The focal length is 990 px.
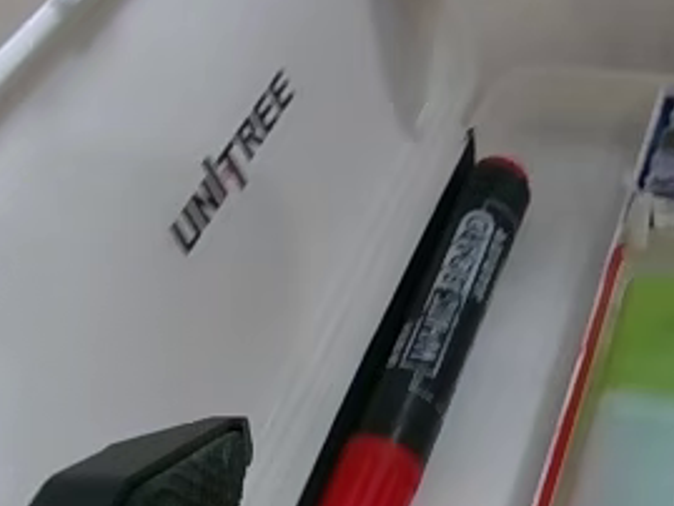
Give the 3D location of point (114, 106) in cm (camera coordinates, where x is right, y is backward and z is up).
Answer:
(-3.5, -17.1, 2.3)

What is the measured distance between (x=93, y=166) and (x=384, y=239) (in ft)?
0.265

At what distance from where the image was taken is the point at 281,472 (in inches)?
7.62

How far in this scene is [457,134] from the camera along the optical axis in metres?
0.257

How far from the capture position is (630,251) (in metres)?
0.236

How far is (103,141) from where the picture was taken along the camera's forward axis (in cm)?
16.9

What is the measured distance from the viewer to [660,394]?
20.3 centimetres

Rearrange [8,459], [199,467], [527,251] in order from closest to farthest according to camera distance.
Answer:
1. [199,467]
2. [8,459]
3. [527,251]

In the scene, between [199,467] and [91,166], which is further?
[91,166]

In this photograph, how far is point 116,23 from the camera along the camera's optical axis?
172 millimetres

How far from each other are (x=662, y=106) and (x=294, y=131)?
116 millimetres

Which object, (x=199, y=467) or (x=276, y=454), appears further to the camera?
(x=276, y=454)

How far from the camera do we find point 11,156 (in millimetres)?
157

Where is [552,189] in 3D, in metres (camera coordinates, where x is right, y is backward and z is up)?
(0.057, -0.261, 0.017)

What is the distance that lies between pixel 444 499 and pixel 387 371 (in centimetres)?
3.0

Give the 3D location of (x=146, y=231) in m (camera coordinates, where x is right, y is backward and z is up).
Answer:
(-0.031, -0.174, 0.003)

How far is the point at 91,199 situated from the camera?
166mm

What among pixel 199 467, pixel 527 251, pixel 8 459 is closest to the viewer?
pixel 199 467

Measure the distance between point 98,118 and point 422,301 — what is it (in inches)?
3.32

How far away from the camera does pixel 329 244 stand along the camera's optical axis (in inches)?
8.46

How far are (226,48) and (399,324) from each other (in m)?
0.071

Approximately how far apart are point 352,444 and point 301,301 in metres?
0.031
